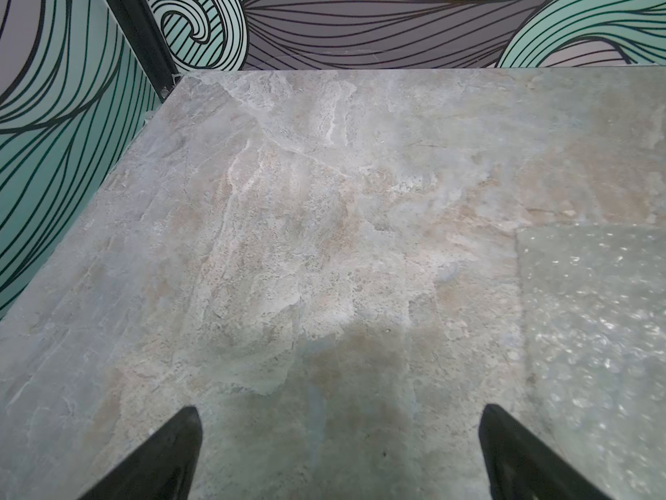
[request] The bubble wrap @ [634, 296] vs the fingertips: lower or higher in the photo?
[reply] higher
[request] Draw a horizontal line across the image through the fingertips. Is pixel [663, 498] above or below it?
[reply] below
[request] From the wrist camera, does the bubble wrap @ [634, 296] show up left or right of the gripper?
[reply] right
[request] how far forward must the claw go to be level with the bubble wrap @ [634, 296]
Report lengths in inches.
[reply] 2.9 in
